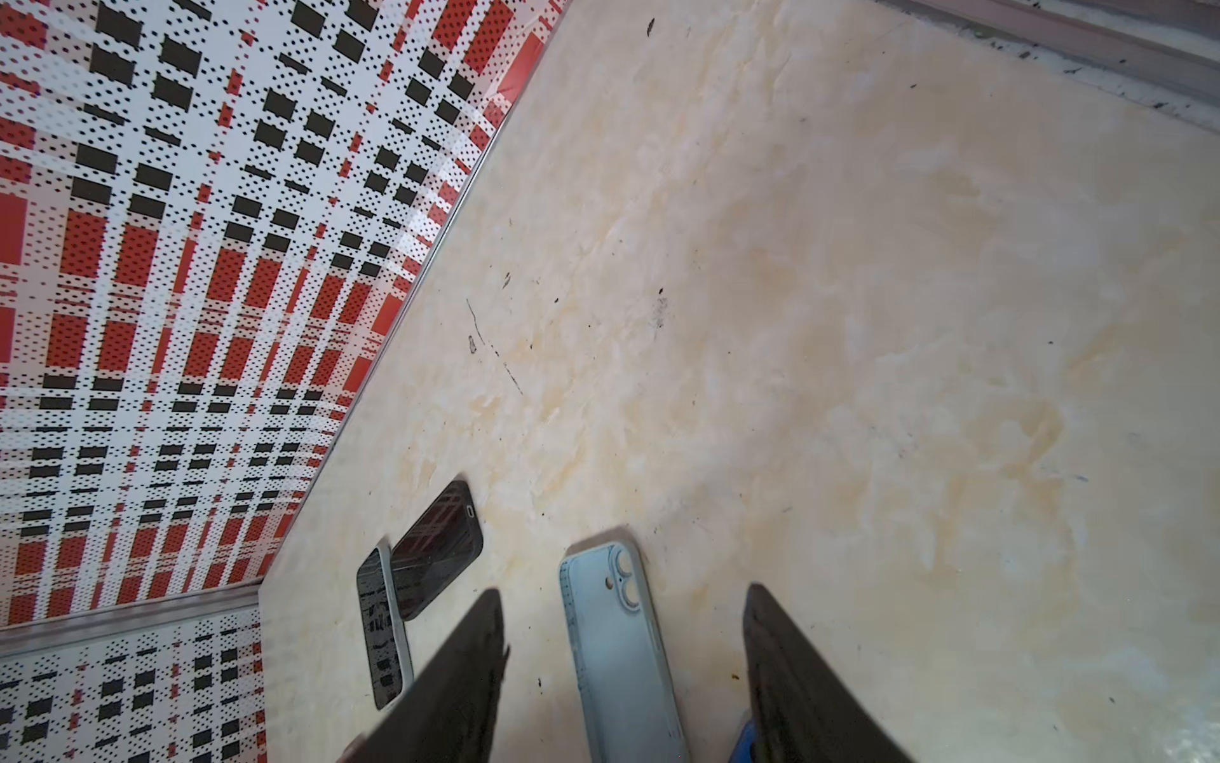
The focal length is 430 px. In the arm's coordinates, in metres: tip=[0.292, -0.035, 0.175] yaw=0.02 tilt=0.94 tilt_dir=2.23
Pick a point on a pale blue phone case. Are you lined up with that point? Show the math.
Pale blue phone case: pixel (633, 727)
Going straight down, the gripper lands at: (816, 541)
Offset right in the image ≈ -0.121 m
Offset up in the image ≈ -0.113 m
Image right, in the arm's axes = (cos(yaw), sin(yaw)) = (cos(0.02), sin(0.02)) = (1.000, 0.020)
Image up, in the arm's axes = (-sin(yaw), cos(yaw)) = (-0.020, 1.000)
Move = offset right * image right + offset up * image up = -0.121 * (1.000, 0.020) + (-0.113) * (-0.020, 1.000) = (-0.119, -0.115) m
Target = tip + move = (0.292, -0.035) + (-0.119, -0.115) = (0.173, -0.150) m
Length of the move = sqrt((-0.119)^2 + (-0.115)^2) = 0.165 m
Lined up (within 0.02 m)? 0.165 >= 0.02, so no
